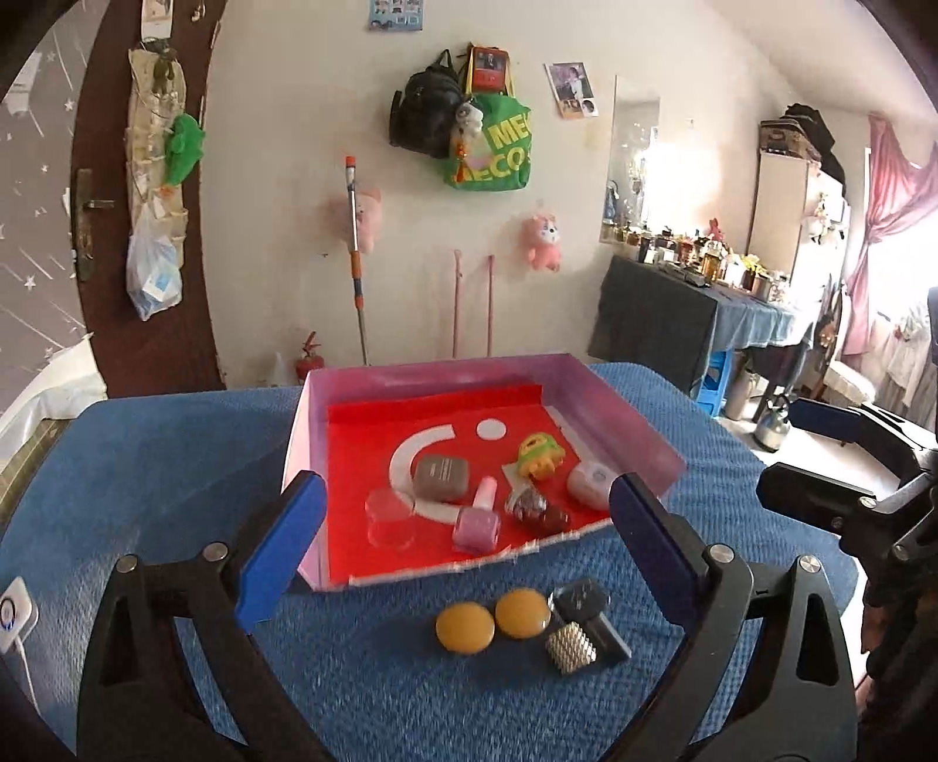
Which sits closer to the camera, the brown case at (441, 476) or the dark roller at (584, 628), in this frame?
=> the dark roller
Give me the range from the camera to the box at (616, 411). No need to be exact.
=> about 359 mm
What's the minimum gripper opening that fits around the brown case at (441, 476)? No need to be exact.
=> about 50 mm
For the yellow-green clip at (537, 456) and the pink bottle at (478, 519), which is farther from the camera?
=> the yellow-green clip
How far does the pale round case at (590, 484) lie from the point of view of this shot? No need to be exact.
=> about 299 mm
